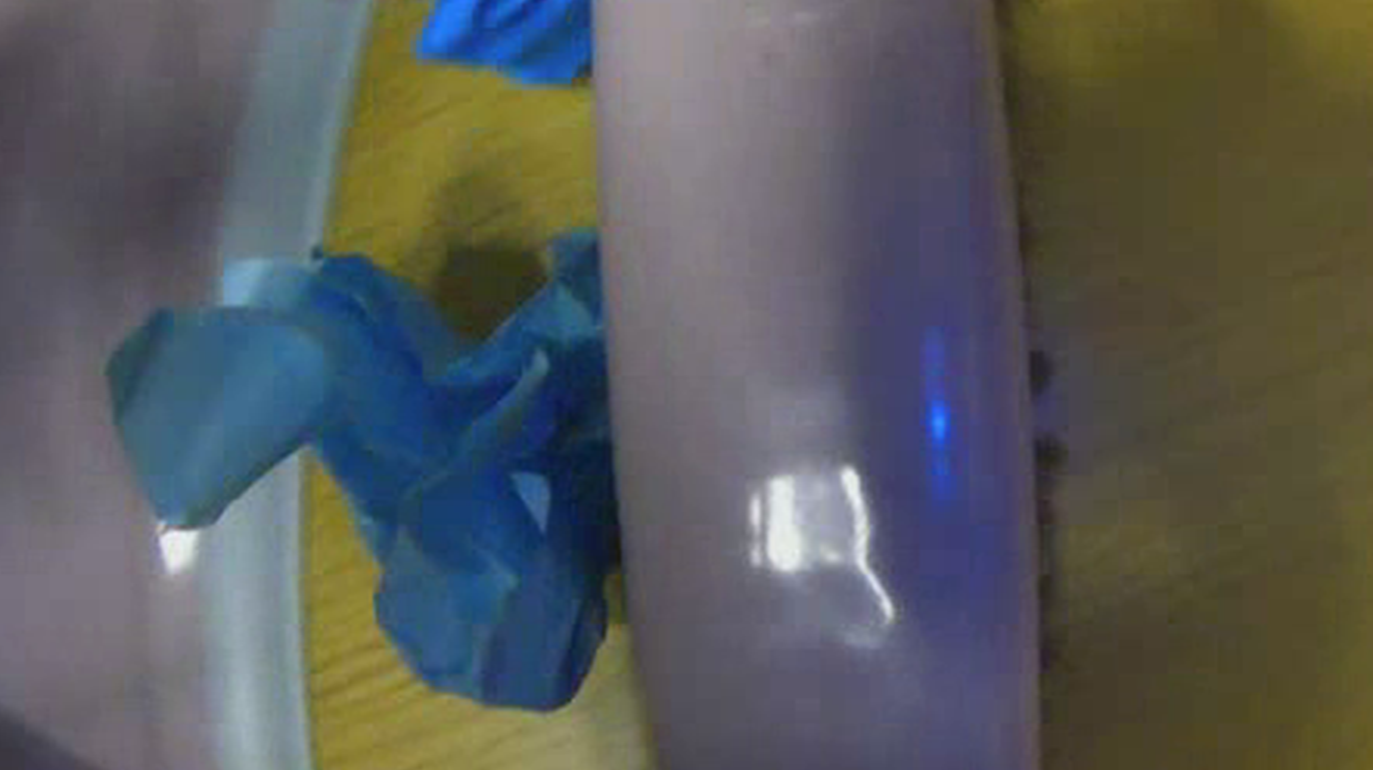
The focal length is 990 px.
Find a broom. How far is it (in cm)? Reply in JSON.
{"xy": [821, 408], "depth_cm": 7.4}
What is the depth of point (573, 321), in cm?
10.0
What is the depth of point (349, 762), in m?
0.141
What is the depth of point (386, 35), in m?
0.125
